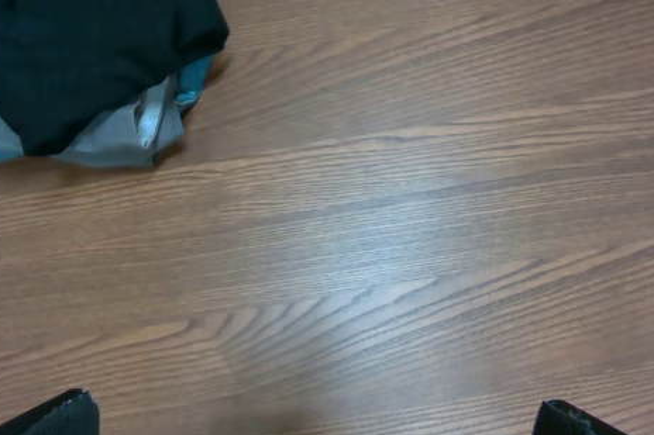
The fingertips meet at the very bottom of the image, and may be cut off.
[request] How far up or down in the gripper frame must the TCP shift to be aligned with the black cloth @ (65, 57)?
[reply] up 5.4 cm
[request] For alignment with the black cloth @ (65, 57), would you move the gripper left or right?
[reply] left
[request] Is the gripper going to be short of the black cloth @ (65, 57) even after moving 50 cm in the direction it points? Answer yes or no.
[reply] no
